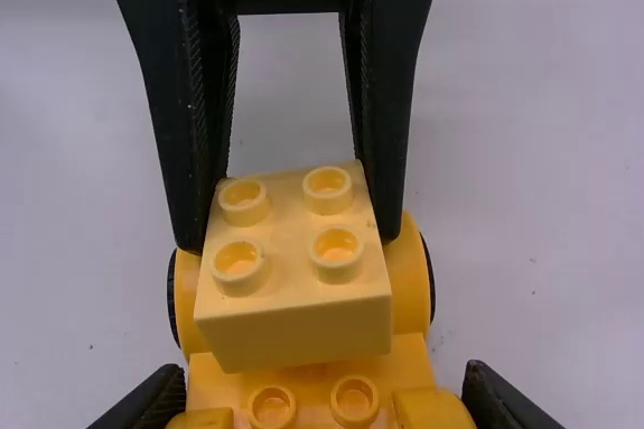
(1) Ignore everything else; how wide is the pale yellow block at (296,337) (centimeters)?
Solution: The estimated width of the pale yellow block at (296,337) is 3 cm.
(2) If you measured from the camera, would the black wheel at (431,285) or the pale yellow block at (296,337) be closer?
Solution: In this photo, of the black wheel at (431,285) and the pale yellow block at (296,337), the one closer to the camera is the pale yellow block.
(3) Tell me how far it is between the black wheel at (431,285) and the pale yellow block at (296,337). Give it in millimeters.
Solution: From the black wheel at (431,285) to the pale yellow block at (296,337) it is 41 mm.
